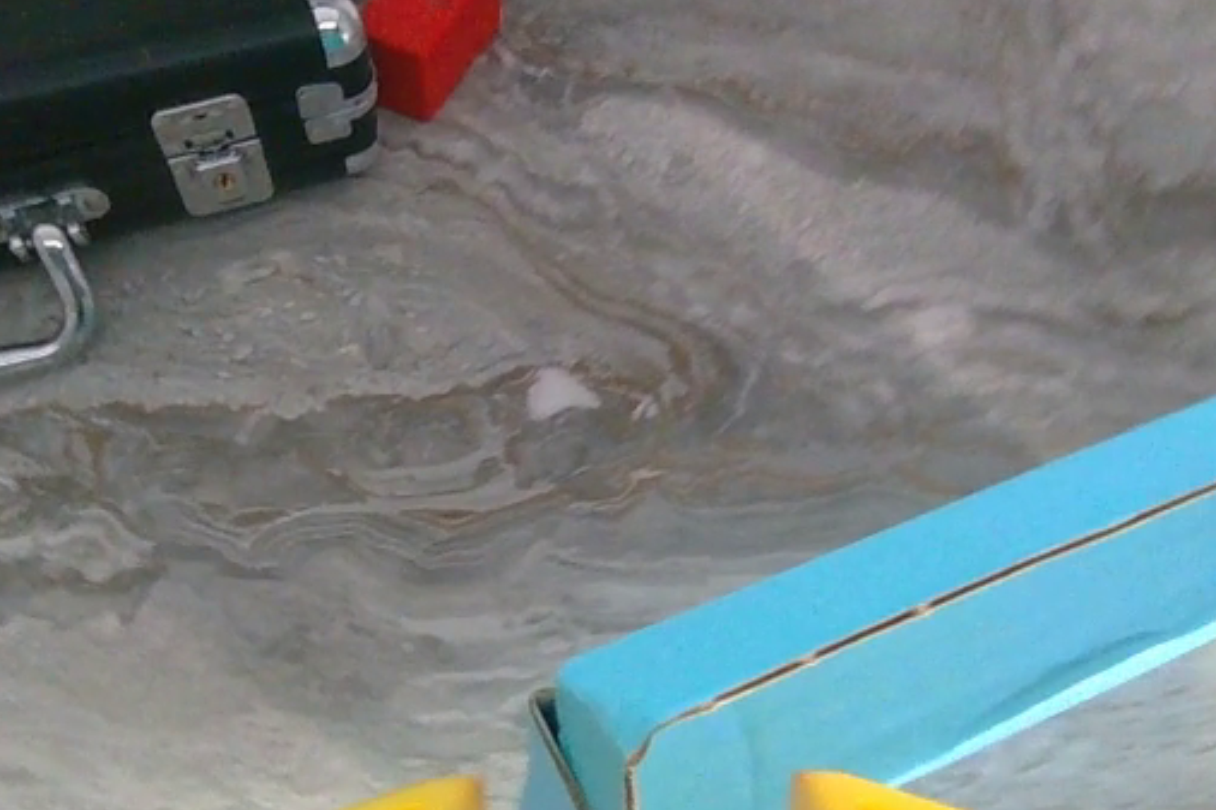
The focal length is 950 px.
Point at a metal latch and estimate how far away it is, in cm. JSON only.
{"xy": [210, 140], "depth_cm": 27.2}
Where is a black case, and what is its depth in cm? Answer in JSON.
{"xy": [109, 63], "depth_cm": 24.9}
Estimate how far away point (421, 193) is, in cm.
32.2
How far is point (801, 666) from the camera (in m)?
0.11
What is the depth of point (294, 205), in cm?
31.4
